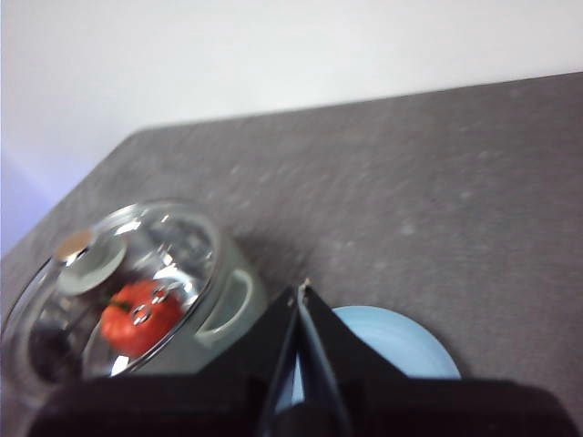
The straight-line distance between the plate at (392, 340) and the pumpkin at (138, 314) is 252 mm.
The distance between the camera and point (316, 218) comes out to 585 mm.
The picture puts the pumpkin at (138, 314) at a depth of 408 mm.
